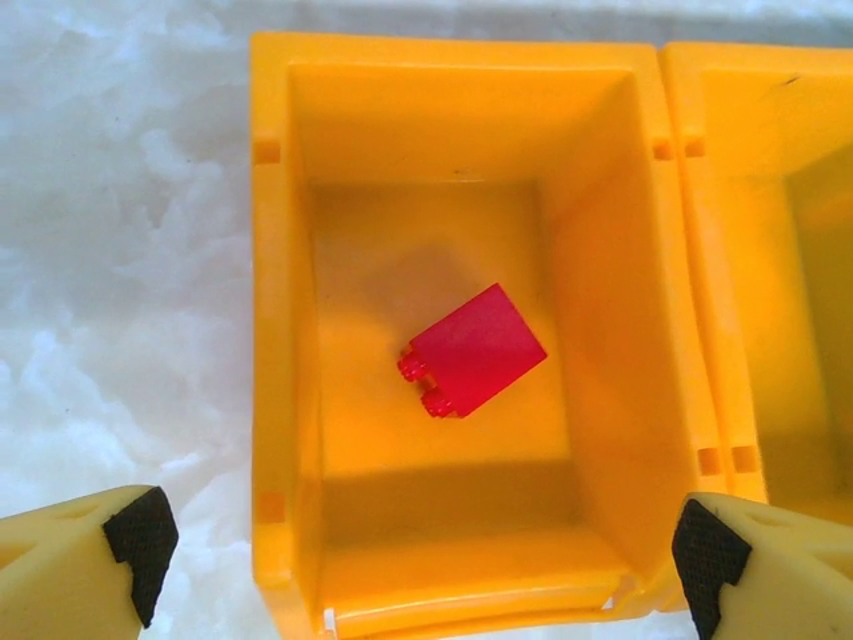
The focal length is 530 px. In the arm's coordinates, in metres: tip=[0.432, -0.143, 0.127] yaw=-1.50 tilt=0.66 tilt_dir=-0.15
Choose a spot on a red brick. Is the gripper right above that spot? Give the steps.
Red brick: pixel (473, 354)
Going straight down, the gripper lands at: (373, 467)
Error right in the image ≈ 0.031 m
Error up in the image ≈ 0.040 m
Image right, in the arm's axes = (cos(yaw), sin(yaw)) = (cos(-1.50), sin(-1.50)) = (0.071, -0.997)
Image up, in the arm's axes = (-sin(yaw), cos(yaw)) = (0.997, 0.071)
Move = error right × image right + error up × image up = 0.031 × (0.071, -0.997) + 0.040 × (0.997, 0.071) = (0.042, -0.028) m
Goal = tip + move = (0.432, -0.143) + (0.042, -0.028) = (0.474, -0.171) m
Distance to move = √(0.042² + (-0.028)²) = 0.050 m
Lined up (within 0.02 m)? 0.050 ≥ 0.02, so no
